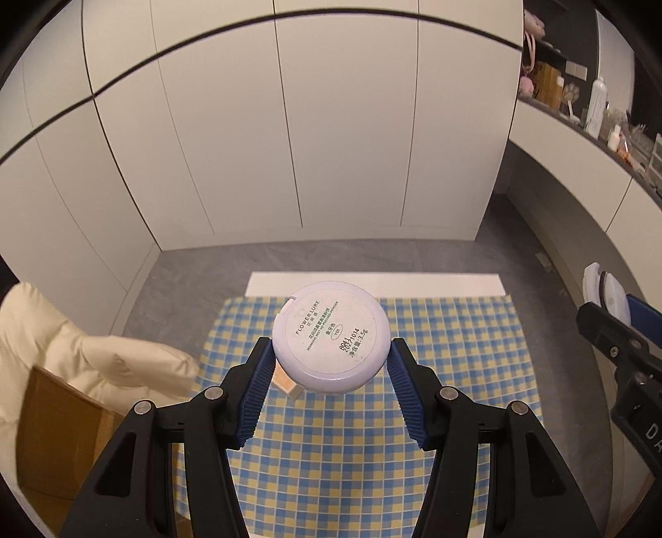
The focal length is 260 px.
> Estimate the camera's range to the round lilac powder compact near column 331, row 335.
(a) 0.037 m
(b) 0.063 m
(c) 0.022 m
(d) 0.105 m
d
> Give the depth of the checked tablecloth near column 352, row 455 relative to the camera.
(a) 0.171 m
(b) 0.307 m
b
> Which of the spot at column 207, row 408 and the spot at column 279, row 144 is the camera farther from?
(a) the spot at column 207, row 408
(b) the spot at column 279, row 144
b
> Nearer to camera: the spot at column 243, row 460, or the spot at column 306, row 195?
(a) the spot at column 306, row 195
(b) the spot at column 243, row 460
b
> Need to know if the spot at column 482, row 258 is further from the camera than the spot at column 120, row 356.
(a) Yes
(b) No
a
